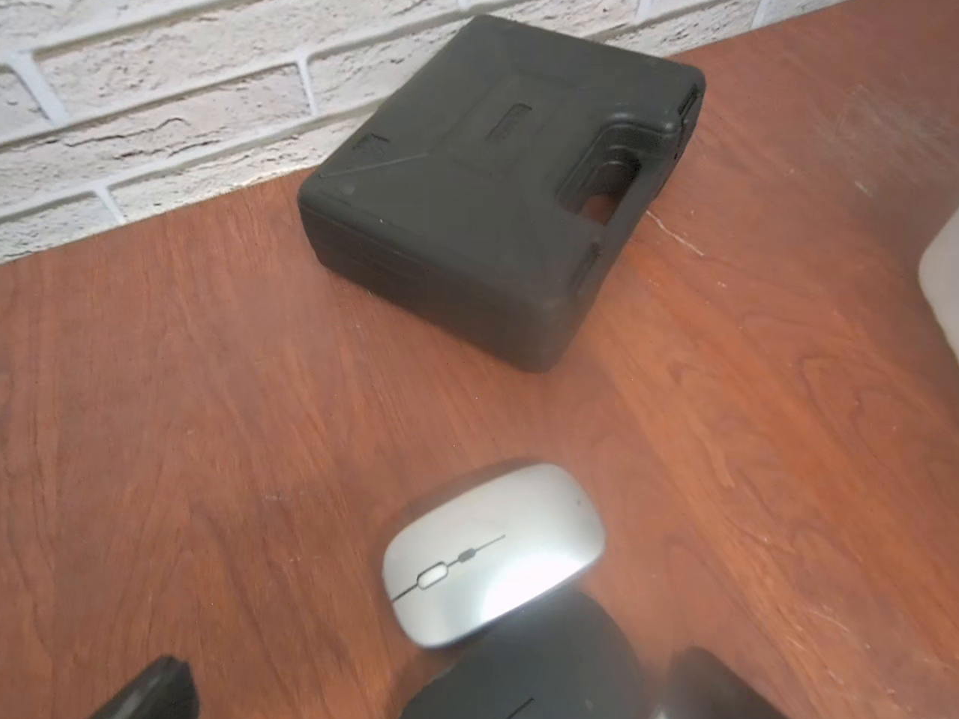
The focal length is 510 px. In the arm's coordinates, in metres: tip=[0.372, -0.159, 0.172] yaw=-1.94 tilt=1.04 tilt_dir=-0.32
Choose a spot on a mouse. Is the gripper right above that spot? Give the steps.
Mouse: at (514, 535)
Spot straight below the gripper: (464, 700)
Offset right in the image: about 0.026 m
Offset up in the image: about 0.064 m
Image right, in the arm's axes = (cos(yaw), sin(yaw)) = (cos(-1.94), sin(-1.94)) = (-0.361, -0.933)
Image up, in the arm's axes = (-sin(yaw), cos(yaw)) = (0.933, -0.361)
Move = offset right * image right + offset up * image up = 0.026 * (-0.361, -0.933) + 0.064 * (0.933, -0.361) = (0.050, -0.047) m
Goal = tip + move = (0.372, -0.159) + (0.050, -0.047) = (0.422, -0.206) m
Length of the move = sqrt(0.050^2 + (-0.047)^2) = 0.069 m
Lined up (within 0.02 m)? 0.069 >= 0.02, so no
